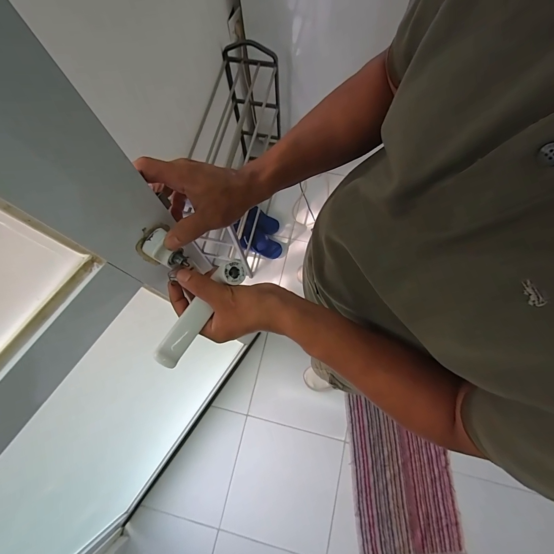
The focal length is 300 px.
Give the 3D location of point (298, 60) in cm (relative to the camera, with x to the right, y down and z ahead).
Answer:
(11.4, -114.0, 155.4)

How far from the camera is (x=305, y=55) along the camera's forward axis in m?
1.54

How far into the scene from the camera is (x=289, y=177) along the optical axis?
355 millimetres

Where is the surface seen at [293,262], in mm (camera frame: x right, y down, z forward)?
(76, -66, 1376)

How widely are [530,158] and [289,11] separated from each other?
162.8 centimetres

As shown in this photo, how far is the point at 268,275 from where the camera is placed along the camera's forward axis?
53.84 inches

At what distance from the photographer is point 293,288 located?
1.37 meters

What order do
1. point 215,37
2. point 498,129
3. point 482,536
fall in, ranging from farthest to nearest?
point 215,37 → point 482,536 → point 498,129

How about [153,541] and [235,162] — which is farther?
[235,162]

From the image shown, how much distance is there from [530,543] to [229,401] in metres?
1.18

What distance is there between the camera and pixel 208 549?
3.532ft

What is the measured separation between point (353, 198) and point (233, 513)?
1.29 metres

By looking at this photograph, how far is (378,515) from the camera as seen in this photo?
1089 mm

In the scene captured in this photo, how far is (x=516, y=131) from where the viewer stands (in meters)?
0.16

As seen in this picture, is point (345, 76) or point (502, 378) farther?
point (345, 76)

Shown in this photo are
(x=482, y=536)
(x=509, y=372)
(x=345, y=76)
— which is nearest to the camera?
(x=509, y=372)

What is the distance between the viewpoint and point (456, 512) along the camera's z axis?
3.473 ft

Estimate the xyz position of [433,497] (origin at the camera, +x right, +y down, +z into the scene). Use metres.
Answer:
(0.572, 0.802, 1.077)

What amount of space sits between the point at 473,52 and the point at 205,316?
30.2 cm

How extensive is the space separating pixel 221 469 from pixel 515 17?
1.39 m

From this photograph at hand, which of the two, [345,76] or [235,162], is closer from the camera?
[235,162]

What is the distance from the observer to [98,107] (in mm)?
1021

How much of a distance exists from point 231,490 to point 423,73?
1.36 metres
